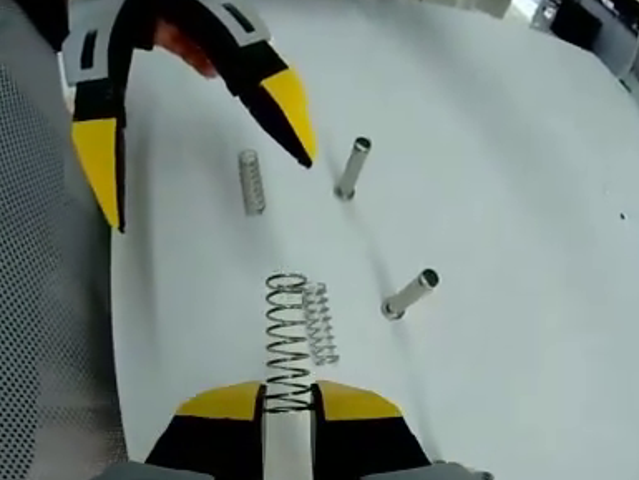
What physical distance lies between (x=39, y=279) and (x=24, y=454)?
0.113 m

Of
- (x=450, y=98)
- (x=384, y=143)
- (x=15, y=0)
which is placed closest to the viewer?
(x=15, y=0)

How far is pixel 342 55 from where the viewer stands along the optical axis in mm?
383

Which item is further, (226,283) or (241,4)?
(226,283)

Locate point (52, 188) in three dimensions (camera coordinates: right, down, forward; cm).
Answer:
(-18.9, -3.7, 19.6)

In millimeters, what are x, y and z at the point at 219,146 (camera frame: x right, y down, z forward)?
(-83, -79, 283)

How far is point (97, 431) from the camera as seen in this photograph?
6.59 inches

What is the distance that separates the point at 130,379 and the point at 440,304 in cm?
22.0

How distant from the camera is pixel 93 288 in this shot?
0.222m

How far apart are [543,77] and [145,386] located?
71.9cm

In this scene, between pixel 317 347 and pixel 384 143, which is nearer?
pixel 317 347

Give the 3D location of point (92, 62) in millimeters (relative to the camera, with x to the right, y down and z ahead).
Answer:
(-101, -82, 121)

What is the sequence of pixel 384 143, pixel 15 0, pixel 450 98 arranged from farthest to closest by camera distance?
pixel 450 98, pixel 384 143, pixel 15 0

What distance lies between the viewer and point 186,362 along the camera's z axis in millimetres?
197

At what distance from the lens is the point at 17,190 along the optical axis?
16.1 centimetres

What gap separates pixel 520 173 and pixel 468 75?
174 millimetres

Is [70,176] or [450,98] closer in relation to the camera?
[70,176]

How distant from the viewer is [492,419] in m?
0.211

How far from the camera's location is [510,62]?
1.598ft

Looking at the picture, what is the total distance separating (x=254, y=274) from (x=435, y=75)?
13.69 inches

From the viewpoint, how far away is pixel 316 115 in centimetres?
32.0

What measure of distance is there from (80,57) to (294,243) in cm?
18.3

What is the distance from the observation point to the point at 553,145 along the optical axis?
1.283ft
